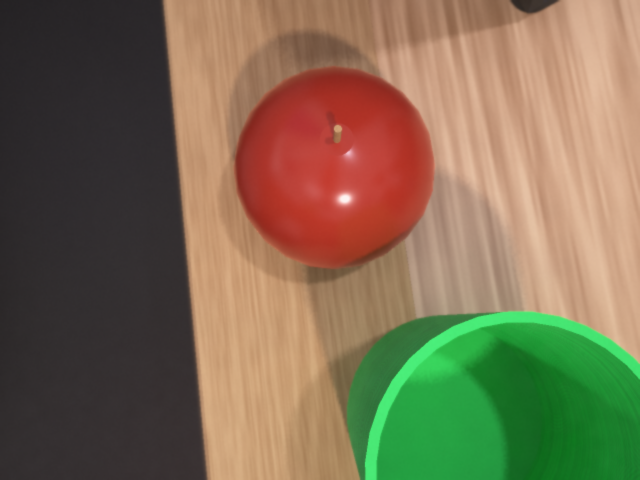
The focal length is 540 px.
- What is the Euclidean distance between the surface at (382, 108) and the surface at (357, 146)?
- about 1.8 centimetres
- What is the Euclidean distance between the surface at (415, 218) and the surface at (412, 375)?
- about 7.7 centimetres
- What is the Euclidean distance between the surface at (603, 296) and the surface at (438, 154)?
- about 10.0 centimetres
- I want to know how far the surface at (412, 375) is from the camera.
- about 23.8 centimetres
